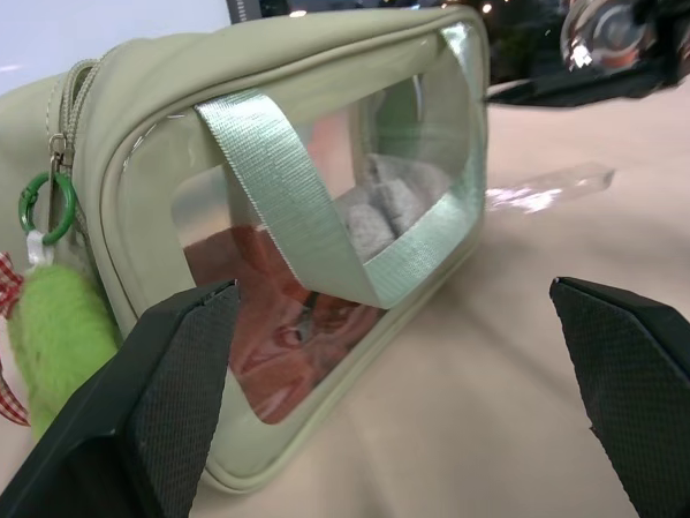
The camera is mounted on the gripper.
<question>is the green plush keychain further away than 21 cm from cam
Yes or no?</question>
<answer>no</answer>
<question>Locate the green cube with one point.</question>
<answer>not found</answer>
